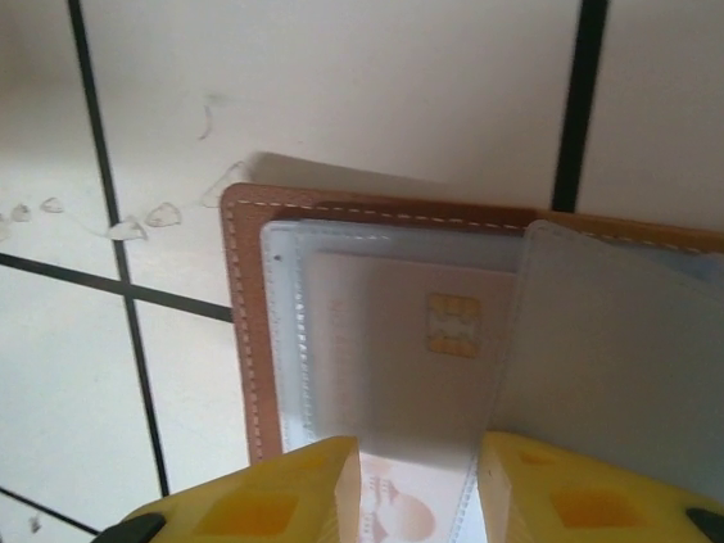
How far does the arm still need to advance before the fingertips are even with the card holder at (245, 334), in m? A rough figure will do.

0.02 m

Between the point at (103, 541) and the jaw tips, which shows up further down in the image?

The point at (103, 541)

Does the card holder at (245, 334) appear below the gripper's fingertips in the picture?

No

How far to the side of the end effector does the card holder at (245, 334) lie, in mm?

Left by 37 mm

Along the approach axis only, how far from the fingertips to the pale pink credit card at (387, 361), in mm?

7 mm

